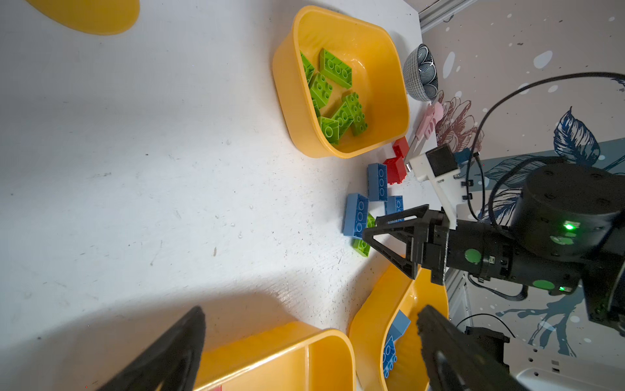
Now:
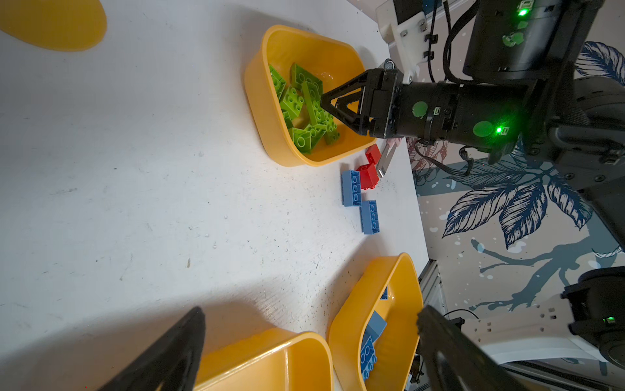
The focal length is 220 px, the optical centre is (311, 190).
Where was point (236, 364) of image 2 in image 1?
[260, 357]
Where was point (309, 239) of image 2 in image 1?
[332, 233]
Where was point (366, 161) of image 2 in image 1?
[394, 154]
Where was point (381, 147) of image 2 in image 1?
[409, 139]
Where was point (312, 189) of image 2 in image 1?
[337, 182]
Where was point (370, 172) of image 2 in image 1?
[398, 166]
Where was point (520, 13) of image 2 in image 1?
moved
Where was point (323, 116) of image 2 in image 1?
[351, 105]
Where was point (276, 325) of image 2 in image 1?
[298, 318]
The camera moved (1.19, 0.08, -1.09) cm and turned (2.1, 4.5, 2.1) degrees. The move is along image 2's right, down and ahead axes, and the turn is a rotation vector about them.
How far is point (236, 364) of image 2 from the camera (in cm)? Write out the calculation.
In image 1: (260, 357)
Lens distortion: small, but non-square pixels can throw off triangulation
Depth ≈ 18.0 cm
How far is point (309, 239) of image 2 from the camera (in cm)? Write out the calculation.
In image 1: (332, 233)
Lens distortion: small
Corrected for the turn = (332, 233) rotated by (-2.1, -4.5, -2.1) degrees = (316, 241)
Disparity in x = 316 - 309 = 7 px, too small to triangulate
Depth ≈ 34.3 cm
